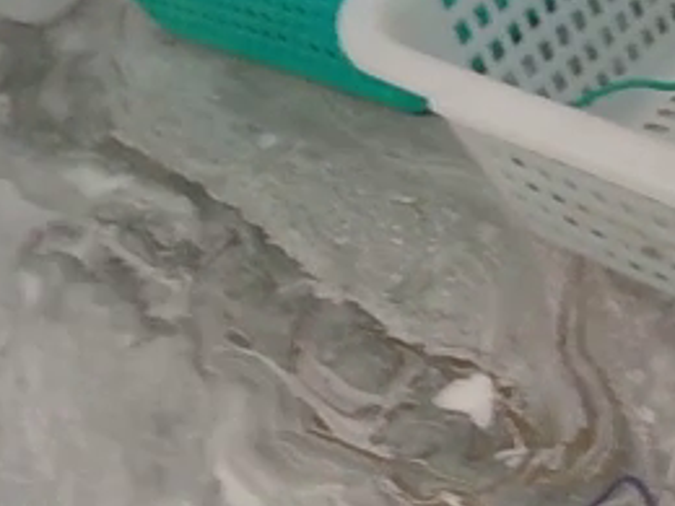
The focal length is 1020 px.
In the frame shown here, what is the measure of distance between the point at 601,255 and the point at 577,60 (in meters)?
0.084

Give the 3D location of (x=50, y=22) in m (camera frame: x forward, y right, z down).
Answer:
(0.595, -0.160, -0.132)

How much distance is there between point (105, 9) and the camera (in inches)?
23.33

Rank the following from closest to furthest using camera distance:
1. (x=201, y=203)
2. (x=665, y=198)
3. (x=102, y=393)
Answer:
(x=665, y=198) → (x=102, y=393) → (x=201, y=203)

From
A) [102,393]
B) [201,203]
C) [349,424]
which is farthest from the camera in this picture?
[201,203]

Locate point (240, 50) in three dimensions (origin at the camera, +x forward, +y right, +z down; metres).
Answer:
(0.497, -0.046, -0.098)

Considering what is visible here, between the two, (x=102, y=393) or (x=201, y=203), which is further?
(x=201, y=203)

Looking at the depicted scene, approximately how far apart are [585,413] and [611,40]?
154mm

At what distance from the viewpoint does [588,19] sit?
37.1 centimetres

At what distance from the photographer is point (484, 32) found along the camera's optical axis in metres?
0.343

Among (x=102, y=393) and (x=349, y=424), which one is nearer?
(x=349, y=424)

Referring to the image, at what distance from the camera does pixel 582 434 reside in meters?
0.304

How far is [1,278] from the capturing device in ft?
1.454

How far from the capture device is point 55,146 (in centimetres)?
50.4

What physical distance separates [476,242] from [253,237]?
3.66 inches

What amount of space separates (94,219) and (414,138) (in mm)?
141

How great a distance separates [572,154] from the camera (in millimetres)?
238

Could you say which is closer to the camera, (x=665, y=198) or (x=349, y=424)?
(x=665, y=198)

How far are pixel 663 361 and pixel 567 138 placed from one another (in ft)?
0.349

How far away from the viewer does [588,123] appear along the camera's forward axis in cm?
24.2

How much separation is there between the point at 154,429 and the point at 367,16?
6.21 inches

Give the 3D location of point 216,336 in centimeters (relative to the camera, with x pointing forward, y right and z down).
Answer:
(38.2, -4.3, 3.0)

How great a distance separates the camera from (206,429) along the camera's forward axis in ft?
1.156
